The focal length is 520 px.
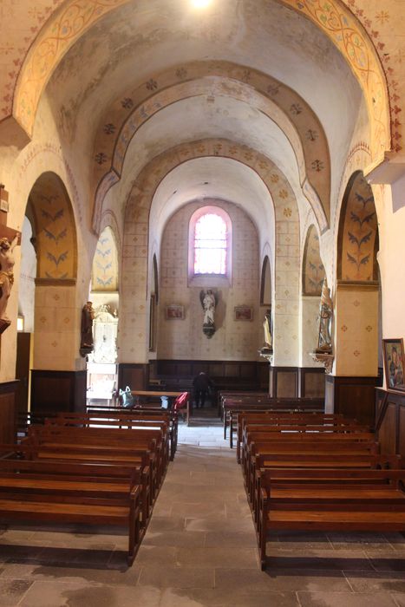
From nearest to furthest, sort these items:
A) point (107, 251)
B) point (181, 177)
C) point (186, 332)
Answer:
point (107, 251) < point (181, 177) < point (186, 332)

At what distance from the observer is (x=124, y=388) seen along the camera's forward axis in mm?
16797

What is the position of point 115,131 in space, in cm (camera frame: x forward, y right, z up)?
(1216, -201, 399)

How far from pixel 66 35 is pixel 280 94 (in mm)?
6103

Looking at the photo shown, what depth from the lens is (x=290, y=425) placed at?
30.9 ft

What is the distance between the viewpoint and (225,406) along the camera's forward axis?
13.0 m

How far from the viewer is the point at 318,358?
11484 mm

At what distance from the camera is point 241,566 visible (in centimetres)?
494

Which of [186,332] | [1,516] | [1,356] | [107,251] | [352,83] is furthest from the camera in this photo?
[186,332]

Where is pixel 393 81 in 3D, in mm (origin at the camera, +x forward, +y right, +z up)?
(6688, 2434, 2838)

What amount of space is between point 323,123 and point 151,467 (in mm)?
8724

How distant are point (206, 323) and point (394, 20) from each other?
16644 millimetres

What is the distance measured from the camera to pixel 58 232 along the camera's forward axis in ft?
36.1

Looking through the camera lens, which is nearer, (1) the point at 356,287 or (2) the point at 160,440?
(2) the point at 160,440

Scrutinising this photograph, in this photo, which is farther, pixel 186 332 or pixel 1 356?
pixel 186 332

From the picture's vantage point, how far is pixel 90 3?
24.5ft

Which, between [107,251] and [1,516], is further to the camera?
[107,251]

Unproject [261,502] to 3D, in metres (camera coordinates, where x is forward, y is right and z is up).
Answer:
(5.21, 0.59, -1.98)

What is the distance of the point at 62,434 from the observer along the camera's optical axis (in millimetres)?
7785

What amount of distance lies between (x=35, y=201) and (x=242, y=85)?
221 inches

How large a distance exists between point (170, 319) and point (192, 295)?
1.47m

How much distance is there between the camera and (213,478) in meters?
8.53

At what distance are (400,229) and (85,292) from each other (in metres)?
7.24
